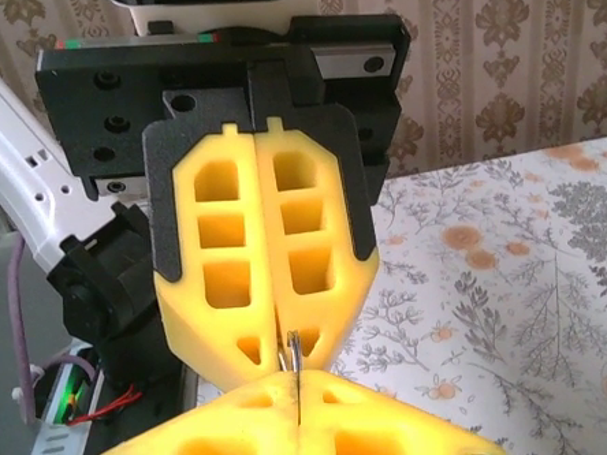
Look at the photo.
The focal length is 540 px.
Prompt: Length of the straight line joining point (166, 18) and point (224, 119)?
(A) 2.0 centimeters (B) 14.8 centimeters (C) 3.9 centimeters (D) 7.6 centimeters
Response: C

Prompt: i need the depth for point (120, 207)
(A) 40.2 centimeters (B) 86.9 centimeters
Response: A

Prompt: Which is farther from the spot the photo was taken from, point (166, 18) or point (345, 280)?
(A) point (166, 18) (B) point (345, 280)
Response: A

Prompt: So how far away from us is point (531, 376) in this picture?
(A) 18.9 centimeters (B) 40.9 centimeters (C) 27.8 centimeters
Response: B

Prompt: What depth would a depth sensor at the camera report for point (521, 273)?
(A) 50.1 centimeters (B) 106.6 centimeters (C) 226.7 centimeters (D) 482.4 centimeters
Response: A

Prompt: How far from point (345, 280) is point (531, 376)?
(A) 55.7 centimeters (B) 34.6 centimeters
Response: B

